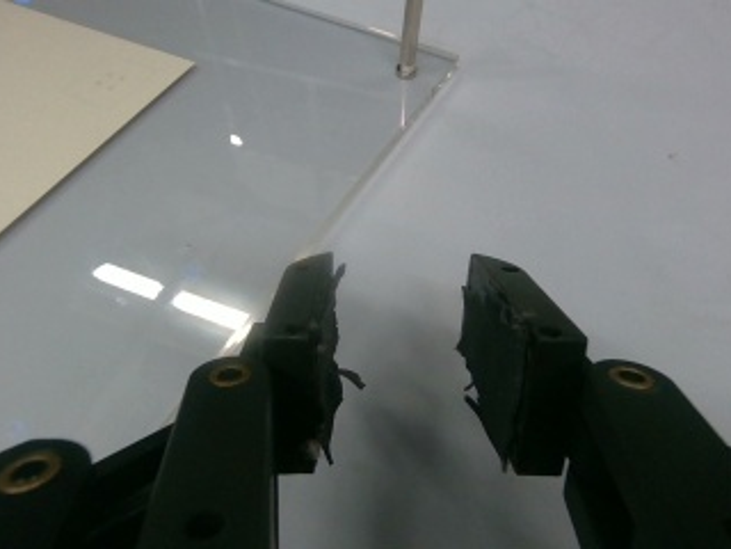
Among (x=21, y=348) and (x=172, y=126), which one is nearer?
(x=21, y=348)

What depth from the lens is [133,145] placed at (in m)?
0.167

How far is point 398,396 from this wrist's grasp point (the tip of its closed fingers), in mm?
24

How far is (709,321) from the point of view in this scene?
0.448 ft

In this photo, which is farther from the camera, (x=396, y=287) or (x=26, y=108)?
(x=26, y=108)

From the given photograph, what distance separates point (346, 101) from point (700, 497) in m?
0.163

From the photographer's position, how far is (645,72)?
0.199 meters

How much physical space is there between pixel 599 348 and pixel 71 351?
0.450 feet

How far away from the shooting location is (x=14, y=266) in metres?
0.139

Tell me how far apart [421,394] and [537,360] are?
55mm

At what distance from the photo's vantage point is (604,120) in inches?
7.16

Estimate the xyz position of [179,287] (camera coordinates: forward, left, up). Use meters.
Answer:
(0.136, 0.052, -0.004)

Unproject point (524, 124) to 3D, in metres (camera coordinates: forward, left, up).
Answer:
(0.179, -0.057, 0.054)

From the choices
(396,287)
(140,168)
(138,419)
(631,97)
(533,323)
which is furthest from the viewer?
(631,97)

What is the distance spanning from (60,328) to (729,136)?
22.6 centimetres

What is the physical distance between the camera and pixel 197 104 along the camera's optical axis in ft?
0.590

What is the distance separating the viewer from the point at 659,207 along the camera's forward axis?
0.159 metres

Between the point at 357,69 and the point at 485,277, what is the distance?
131mm

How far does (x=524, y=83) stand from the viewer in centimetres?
19.2

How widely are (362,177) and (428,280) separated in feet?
0.143

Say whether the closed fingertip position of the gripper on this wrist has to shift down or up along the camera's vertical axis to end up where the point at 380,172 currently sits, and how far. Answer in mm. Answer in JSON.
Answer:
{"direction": "up", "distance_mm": 42}

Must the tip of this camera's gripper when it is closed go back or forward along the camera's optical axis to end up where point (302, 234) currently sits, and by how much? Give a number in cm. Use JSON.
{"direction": "forward", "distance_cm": 3.5}

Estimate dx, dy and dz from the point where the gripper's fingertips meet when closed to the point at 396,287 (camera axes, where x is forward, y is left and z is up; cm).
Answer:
(2.7, -0.3, 0.5)

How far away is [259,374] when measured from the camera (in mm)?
69

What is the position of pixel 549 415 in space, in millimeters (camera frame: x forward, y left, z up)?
(73, -27, -21)

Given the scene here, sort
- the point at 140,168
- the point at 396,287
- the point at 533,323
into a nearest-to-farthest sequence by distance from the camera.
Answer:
the point at 533,323, the point at 396,287, the point at 140,168

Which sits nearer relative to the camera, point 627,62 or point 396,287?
point 396,287
